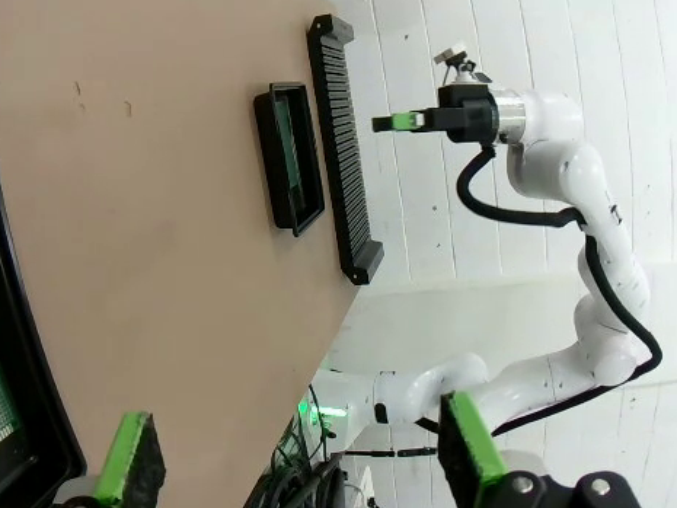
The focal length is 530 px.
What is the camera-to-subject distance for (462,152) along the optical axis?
200.0 centimetres

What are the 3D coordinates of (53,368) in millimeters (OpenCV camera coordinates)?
(-172, 70, 281)

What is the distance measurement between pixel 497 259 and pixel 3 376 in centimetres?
202.4

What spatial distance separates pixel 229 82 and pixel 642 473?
265.9cm

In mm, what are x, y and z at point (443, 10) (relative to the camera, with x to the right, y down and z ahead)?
(414, -940, 1873)

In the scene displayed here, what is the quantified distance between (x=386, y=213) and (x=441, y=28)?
0.778 m

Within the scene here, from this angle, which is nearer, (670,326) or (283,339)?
(283,339)

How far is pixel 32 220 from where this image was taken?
0.900 feet

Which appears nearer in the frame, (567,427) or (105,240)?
(105,240)

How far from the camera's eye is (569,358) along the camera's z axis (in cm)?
91.2

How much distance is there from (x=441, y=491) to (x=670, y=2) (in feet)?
8.069

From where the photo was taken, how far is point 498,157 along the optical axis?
1.983 metres

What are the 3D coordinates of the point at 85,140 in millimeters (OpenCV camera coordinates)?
(-170, -77, 322)

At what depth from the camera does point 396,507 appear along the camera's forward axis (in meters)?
2.511

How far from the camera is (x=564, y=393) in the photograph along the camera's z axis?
91.1cm

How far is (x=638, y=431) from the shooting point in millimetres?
2132

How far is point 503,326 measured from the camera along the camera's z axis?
2.085 meters

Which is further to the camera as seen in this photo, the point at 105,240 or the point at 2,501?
the point at 105,240

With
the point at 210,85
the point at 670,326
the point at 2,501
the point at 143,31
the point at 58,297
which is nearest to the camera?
the point at 2,501

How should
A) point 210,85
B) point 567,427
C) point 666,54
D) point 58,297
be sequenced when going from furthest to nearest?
point 567,427 → point 666,54 → point 210,85 → point 58,297

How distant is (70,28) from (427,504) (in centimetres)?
267.9

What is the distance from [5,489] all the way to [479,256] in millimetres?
2022

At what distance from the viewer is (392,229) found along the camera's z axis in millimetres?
2154
